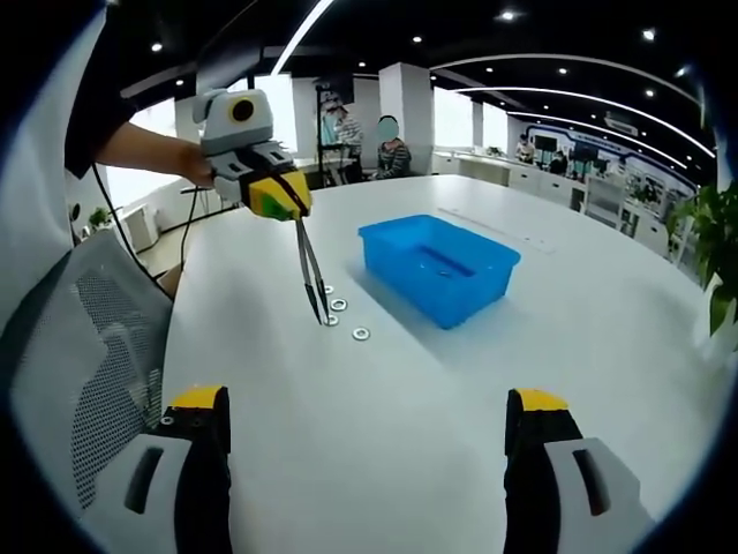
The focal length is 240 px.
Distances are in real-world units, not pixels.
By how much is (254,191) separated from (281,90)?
477.0 cm

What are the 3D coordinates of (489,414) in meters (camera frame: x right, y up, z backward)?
(0.085, -0.095, -0.140)

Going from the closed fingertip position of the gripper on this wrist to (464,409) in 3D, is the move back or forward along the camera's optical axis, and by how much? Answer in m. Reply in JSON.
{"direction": "forward", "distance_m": 0.022}

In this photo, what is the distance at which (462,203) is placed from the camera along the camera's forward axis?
0.61 m

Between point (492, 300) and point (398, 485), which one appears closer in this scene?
point (398, 485)

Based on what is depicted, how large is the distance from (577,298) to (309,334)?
33.8 cm

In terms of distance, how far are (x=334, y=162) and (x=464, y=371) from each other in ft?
7.60

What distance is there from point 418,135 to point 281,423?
4773 mm

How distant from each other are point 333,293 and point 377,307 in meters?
0.06

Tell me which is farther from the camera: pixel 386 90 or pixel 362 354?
pixel 386 90

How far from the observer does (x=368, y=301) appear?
0.26 m

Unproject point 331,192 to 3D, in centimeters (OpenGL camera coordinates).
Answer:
(-13.1, 30.4, -78.2)

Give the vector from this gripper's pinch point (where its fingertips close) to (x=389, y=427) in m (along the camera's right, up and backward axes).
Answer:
(0.009, -0.035, -0.016)

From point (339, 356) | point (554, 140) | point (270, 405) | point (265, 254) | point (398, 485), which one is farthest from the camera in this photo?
point (554, 140)

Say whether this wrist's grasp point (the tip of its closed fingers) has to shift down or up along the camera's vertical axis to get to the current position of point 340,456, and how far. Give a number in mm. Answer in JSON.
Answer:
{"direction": "down", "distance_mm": 48}

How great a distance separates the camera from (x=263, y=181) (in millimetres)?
168

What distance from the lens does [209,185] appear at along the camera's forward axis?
226 millimetres

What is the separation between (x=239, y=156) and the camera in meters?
0.20

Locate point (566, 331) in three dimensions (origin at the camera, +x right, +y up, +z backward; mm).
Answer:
(212, -54, -195)

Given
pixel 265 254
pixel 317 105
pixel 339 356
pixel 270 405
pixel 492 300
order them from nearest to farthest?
pixel 270 405 < pixel 339 356 < pixel 492 300 < pixel 265 254 < pixel 317 105

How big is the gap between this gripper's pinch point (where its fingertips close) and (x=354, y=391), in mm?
49

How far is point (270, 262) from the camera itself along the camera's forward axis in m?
0.35

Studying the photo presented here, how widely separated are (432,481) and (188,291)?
0.38 meters

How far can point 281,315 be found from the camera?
0.25 metres

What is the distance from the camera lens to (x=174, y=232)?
10.706ft

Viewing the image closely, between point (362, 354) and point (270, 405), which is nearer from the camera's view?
point (270, 405)

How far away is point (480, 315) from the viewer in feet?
0.76
